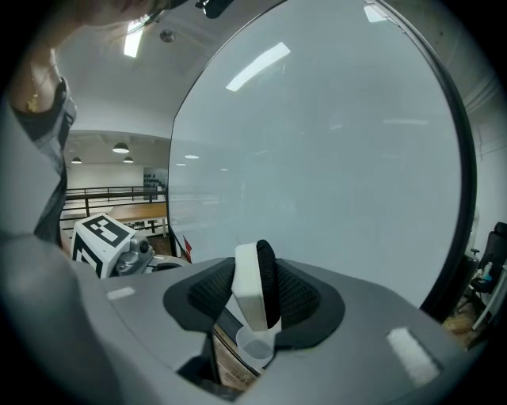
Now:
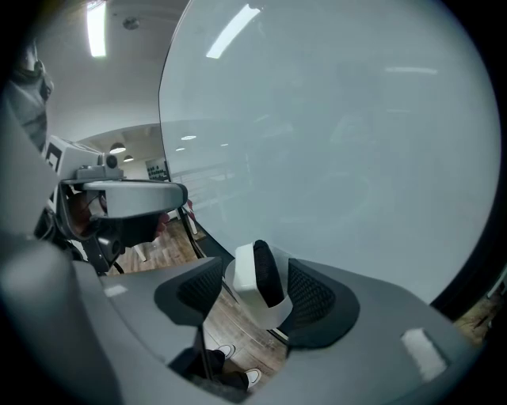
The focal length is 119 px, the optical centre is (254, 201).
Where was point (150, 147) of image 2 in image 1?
[153, 156]
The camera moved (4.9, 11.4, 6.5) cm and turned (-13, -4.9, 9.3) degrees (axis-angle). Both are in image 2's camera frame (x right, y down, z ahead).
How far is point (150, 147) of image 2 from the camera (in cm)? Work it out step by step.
Same point in image 1: (153, 156)
Lens distortion: too large to triangulate
Estimated depth ~ 296.1 cm
